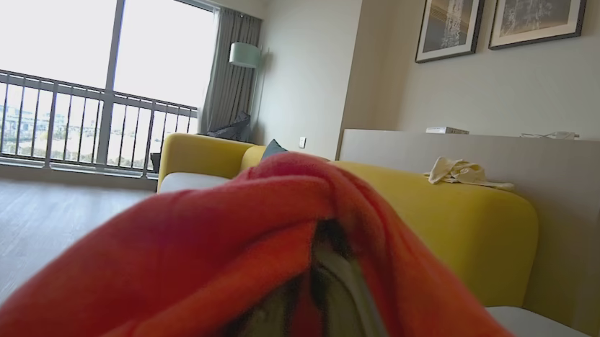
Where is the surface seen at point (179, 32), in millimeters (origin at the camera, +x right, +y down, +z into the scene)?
(-1167, -1323, 3383)

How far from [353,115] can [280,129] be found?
85.1 cm

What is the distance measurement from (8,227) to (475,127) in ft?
7.82

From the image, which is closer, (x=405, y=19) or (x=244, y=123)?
(x=405, y=19)

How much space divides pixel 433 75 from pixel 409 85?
17.2cm

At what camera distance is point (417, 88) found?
196.3 cm

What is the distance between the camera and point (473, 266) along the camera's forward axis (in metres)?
0.97

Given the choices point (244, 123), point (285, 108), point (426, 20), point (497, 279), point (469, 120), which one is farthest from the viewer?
point (244, 123)

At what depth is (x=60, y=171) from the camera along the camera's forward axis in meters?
3.06

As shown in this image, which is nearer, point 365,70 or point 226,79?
point 365,70

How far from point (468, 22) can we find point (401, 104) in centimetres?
54.4

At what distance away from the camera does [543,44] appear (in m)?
1.40

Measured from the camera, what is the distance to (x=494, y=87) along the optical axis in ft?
5.13

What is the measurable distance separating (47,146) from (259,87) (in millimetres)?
1911

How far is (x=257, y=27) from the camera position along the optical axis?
11.755ft

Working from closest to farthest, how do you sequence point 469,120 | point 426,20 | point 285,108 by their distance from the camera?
1. point 469,120
2. point 426,20
3. point 285,108

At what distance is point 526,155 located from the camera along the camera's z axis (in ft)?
3.71

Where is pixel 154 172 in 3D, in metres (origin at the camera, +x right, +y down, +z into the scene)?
(-1.308, 0.033, 3.234)

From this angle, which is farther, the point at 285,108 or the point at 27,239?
the point at 285,108

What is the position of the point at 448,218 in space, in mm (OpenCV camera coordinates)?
(441, 148, 1060)

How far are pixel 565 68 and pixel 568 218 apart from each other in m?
0.66

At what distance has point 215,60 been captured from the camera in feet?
11.24

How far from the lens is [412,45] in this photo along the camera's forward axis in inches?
80.17
